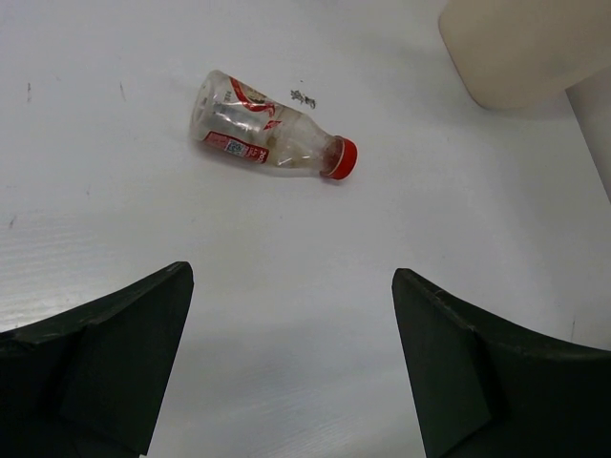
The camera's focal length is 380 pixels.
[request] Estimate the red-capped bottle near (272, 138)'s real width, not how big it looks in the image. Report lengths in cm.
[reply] 5.2 centimetres
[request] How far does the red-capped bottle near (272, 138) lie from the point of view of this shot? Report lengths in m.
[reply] 0.310 metres
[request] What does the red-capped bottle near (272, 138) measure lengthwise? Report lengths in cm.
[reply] 15.0 centimetres
